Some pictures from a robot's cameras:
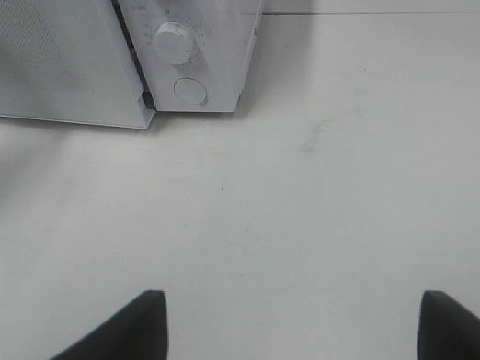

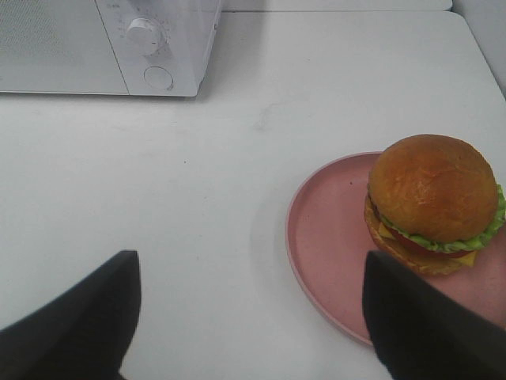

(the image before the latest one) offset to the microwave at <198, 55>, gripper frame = 8.9 cm to the left, 4.5 cm up, 38.8 cm forward
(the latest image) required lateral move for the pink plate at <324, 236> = right
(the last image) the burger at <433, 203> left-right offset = 14.2 cm to the right
